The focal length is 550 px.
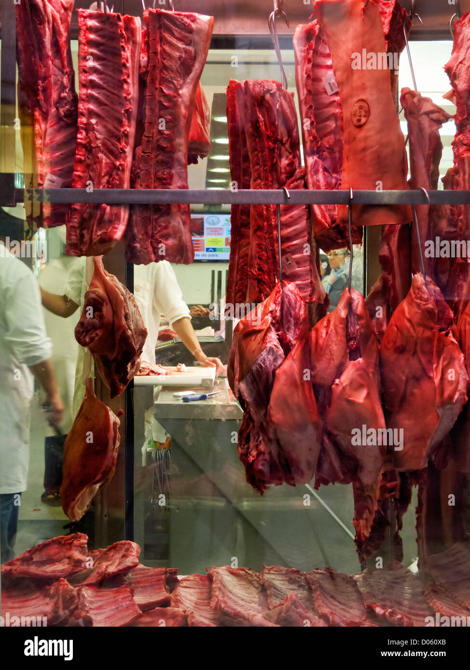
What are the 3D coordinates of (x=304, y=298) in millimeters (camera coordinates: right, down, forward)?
(282, -147, 2229)

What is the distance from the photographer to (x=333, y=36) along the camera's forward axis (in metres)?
2.12

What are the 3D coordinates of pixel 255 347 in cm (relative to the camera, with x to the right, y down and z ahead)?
(8, 5, 206)

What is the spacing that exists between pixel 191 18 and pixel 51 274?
130 centimetres

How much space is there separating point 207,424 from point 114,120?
1.61 m

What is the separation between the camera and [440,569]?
2.35 metres

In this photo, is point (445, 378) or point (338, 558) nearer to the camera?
point (445, 378)

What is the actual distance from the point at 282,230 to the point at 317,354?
539mm

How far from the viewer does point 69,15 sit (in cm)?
217

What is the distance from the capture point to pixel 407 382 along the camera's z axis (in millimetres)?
2076

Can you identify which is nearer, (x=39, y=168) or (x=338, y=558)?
(x=39, y=168)

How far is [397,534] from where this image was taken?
100 inches

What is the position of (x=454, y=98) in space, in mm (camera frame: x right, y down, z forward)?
(921, -992, 2311)

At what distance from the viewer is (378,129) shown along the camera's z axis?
2068 millimetres

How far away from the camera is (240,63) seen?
8.68ft

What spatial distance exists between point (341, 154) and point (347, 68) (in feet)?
1.05

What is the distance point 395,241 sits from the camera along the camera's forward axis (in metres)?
2.37

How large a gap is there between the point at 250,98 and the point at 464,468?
177cm

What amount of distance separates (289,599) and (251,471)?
50 cm

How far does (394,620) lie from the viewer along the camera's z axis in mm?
2039

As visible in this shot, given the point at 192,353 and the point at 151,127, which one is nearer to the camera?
the point at 151,127
